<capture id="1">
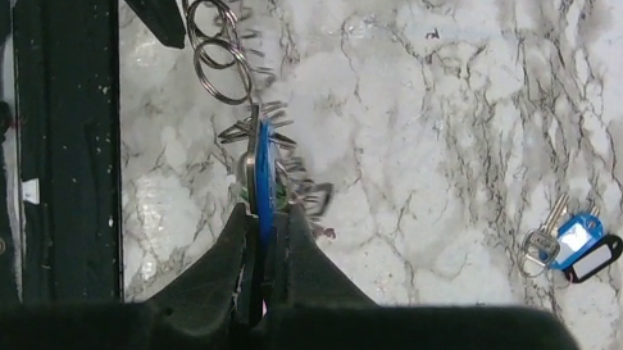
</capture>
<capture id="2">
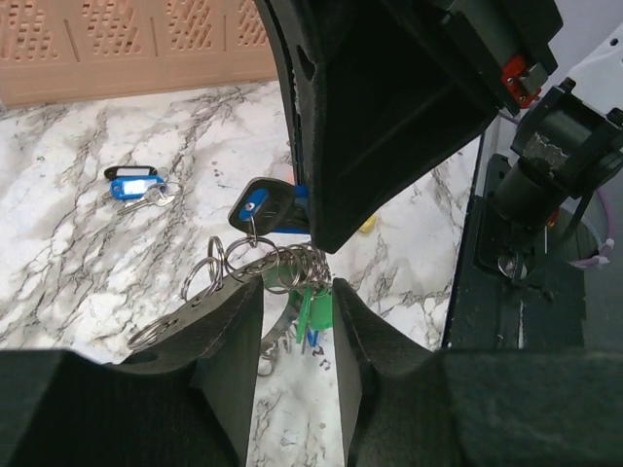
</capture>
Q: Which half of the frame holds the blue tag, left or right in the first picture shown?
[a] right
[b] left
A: a
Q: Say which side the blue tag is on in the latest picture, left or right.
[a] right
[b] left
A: b
